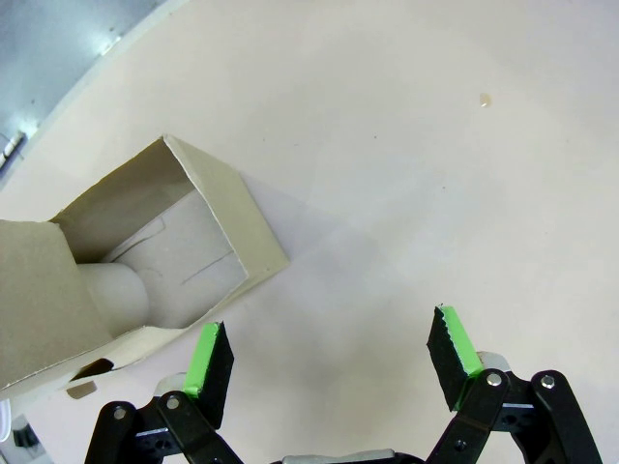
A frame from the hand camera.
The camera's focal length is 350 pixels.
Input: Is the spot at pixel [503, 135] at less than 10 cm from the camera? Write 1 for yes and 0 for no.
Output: 0
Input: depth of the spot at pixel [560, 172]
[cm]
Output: approximately 21.5 cm
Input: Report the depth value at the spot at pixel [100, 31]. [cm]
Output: approximately 139.4 cm
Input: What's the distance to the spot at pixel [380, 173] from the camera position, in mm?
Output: approximately 236 mm
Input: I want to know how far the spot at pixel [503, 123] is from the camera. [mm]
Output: approximately 224 mm
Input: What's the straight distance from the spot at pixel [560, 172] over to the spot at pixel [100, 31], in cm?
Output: approximately 204.1 cm
